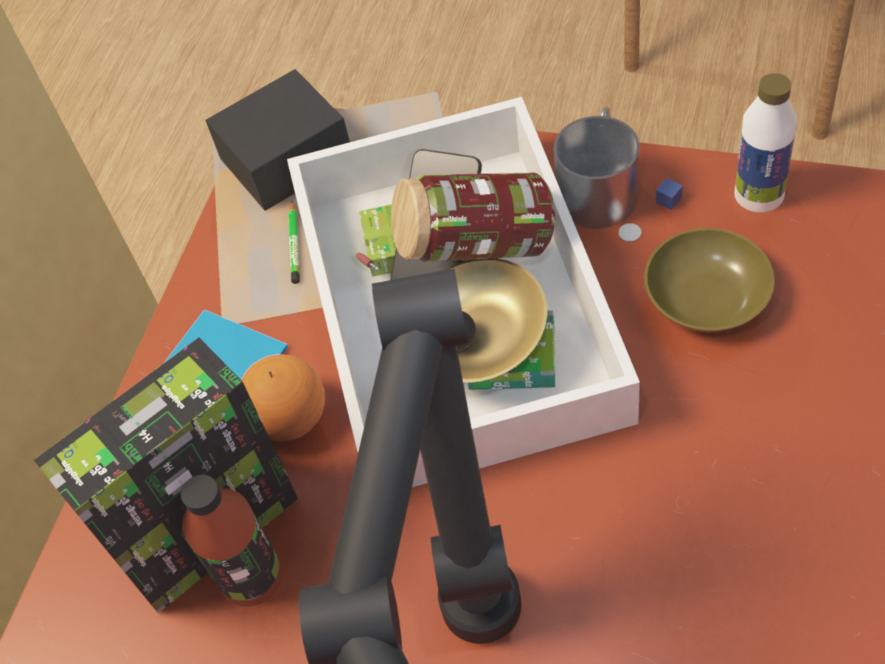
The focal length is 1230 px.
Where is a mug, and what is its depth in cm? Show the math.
Location: (597, 158)
Endpoints: (596, 116), (596, 228)
Size in the image = 228 - 116 = 112 px
True size ≈ 11.7 cm
Depth = focal length × true size / size in the image = 1230 × 11.7 / 112 = 128.5 cm
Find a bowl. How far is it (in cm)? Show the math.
Location: (709, 279)
Endpoints: (644, 279), (774, 279)
Size in the image = 774 - 644 = 130 px
True size ≈ 12.5 cm
Depth = focal length × true size / size in the image = 1230 × 12.5 / 130 = 118.3 cm
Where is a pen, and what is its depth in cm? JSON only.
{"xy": [293, 245], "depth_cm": 132.6}
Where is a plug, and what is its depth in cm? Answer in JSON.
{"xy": [366, 261], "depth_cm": 126.4}
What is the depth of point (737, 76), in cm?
230.4
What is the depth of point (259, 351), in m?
1.256
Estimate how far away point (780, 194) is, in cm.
127.6
